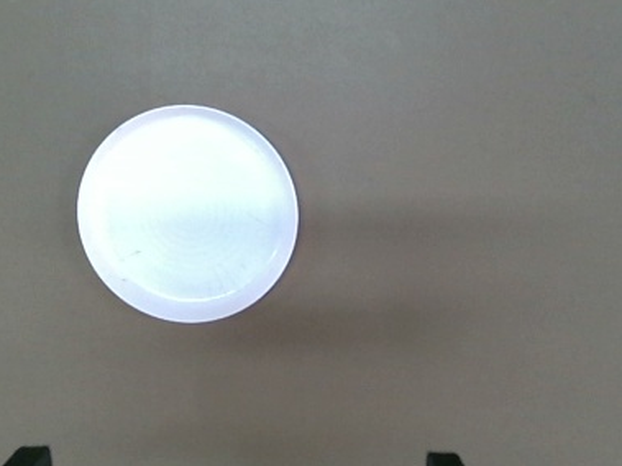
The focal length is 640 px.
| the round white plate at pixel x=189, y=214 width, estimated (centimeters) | 18.6 |
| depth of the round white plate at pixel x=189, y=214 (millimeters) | 548 |
